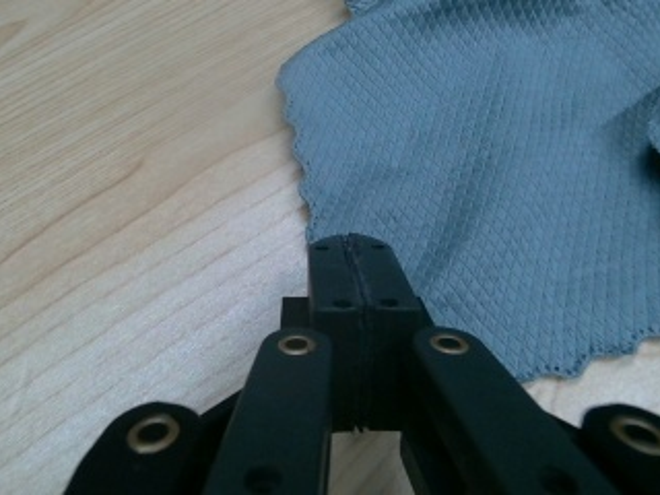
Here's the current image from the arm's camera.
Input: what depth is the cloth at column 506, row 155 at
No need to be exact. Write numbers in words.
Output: One hundred eighteen millimetres.
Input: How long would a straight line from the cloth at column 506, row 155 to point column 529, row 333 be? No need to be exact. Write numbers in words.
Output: Forty-eight millimetres.
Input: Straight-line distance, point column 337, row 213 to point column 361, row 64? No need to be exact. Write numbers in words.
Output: Sixty millimetres.
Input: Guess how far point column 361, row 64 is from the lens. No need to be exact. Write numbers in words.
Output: One hundred forty-two millimetres.
